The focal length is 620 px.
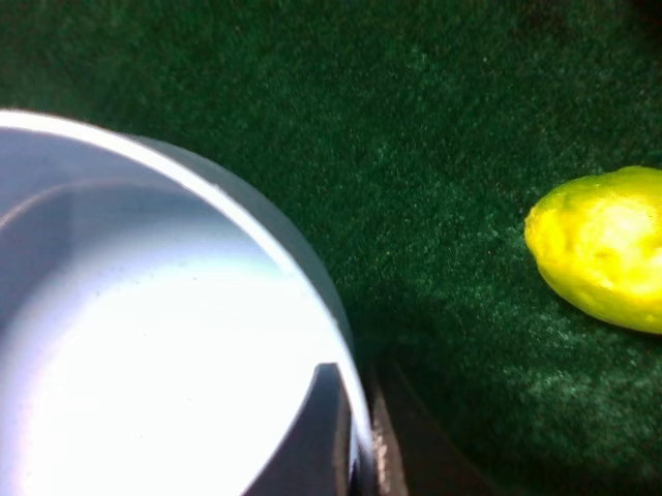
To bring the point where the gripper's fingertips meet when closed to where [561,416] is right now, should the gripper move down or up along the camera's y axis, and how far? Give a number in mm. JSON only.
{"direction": "down", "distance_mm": 45}

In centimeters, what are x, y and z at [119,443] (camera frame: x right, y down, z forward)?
(-5.1, 4.7, 15.5)

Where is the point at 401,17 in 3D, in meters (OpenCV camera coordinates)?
(0.033, -0.105, 0.280)

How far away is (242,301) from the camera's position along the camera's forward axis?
14.5 cm

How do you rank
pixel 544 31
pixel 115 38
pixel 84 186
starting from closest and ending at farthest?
pixel 84 186 → pixel 544 31 → pixel 115 38

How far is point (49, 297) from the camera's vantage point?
153 millimetres

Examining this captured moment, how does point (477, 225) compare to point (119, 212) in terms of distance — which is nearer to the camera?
point (119, 212)

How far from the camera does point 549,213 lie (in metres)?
0.245

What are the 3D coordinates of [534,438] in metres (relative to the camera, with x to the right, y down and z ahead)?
(0.095, 0.087, 0.292)

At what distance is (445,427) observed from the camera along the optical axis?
297 millimetres

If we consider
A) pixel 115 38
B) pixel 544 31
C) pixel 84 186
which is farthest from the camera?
pixel 115 38

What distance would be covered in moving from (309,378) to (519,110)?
0.604ft

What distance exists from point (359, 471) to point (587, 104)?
8.80 inches

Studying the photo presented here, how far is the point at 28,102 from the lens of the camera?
1.026 feet

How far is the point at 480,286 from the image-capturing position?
287 millimetres

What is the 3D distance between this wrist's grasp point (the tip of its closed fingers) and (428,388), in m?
0.185

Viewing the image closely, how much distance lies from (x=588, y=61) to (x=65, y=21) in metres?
0.243

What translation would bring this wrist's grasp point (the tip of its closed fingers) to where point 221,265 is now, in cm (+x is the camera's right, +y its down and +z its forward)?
(-2.9, -2.8, 2.5)

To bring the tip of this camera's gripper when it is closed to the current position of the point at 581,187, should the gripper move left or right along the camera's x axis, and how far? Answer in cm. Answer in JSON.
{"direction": "right", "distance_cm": 9.3}

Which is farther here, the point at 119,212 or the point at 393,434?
the point at 119,212

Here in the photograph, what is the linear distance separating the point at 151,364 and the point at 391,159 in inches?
6.61

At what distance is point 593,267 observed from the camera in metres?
0.235

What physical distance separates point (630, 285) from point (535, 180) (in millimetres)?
69

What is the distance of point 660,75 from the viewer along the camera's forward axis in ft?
0.875

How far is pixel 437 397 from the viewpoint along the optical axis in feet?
0.973

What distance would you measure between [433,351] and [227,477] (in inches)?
6.37
